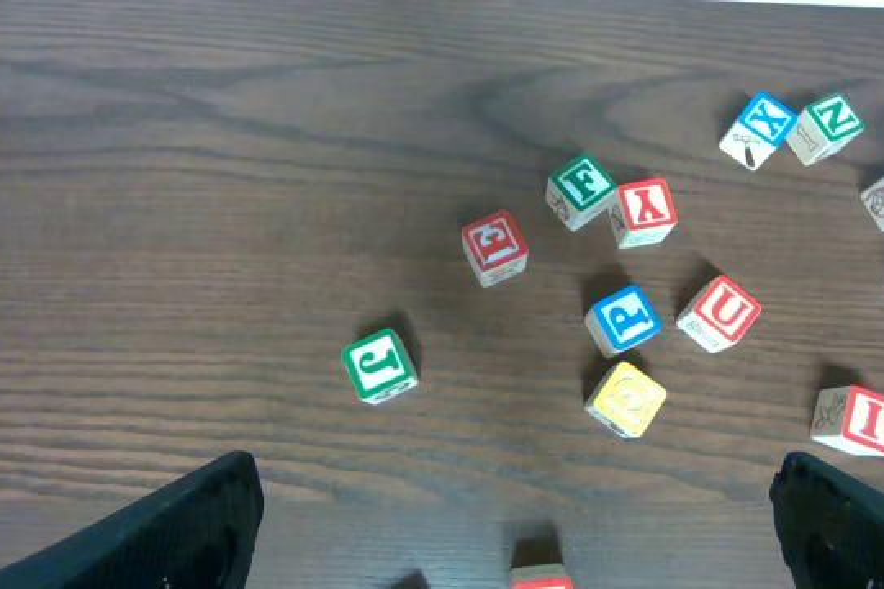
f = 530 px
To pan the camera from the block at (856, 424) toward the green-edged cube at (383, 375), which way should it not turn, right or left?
Right.

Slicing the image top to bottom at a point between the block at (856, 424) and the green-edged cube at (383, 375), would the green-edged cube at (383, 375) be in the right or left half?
Left.

